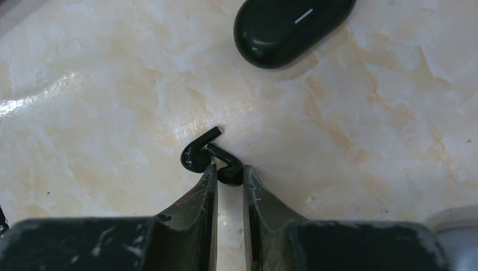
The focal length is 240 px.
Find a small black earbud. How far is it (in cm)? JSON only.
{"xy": [196, 160], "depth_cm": 15.2}
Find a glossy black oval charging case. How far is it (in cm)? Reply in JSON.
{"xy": [281, 26], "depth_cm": 11.9}
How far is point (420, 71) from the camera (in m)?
0.131
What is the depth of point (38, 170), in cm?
17.7
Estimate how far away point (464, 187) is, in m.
0.135
